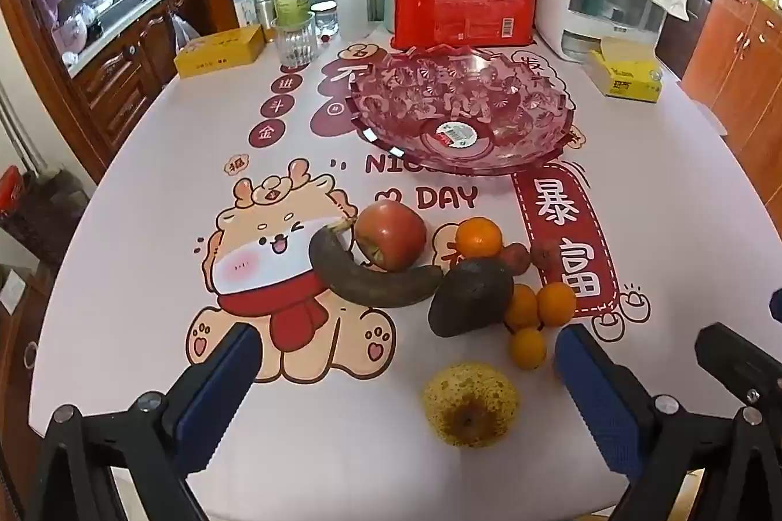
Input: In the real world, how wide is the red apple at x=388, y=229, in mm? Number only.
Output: 64
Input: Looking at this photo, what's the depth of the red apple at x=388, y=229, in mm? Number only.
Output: 306
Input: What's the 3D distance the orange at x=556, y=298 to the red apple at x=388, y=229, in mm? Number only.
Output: 160
